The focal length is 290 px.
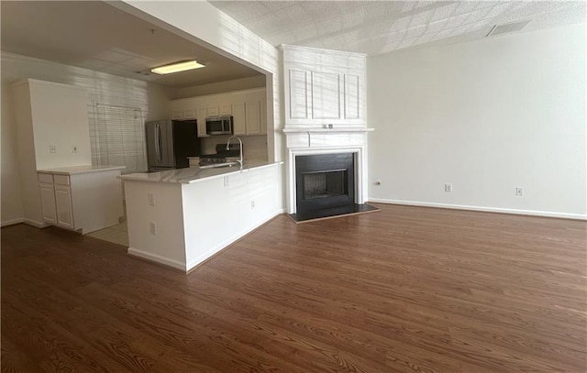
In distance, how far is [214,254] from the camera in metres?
3.12

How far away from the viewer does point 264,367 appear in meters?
1.55

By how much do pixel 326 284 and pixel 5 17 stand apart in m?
4.49

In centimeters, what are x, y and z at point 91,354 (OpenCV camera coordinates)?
(-119, 99, 168)

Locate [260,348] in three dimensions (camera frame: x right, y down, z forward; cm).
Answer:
(-19, 97, 170)

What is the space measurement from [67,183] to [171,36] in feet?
8.03

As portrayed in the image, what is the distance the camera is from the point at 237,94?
5.67 m

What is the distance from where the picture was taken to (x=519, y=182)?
14.7 feet

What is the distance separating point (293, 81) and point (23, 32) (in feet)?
11.6

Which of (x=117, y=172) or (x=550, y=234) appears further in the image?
(x=117, y=172)

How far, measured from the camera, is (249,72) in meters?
5.61

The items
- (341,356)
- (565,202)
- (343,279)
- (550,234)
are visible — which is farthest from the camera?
(565,202)

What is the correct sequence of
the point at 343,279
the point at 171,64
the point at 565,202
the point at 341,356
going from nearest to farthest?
the point at 341,356
the point at 343,279
the point at 565,202
the point at 171,64

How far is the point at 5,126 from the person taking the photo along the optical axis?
432 cm

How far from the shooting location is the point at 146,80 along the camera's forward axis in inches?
243

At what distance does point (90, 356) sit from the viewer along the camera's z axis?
1655 mm

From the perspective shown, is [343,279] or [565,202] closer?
[343,279]

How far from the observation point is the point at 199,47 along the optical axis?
13.4ft

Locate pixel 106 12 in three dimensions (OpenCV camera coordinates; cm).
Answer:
(-201, -187, 307)

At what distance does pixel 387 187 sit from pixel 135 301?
4508mm

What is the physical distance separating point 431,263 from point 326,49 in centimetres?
374

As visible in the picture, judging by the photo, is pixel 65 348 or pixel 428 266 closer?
pixel 65 348

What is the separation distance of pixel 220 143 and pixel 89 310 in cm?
467
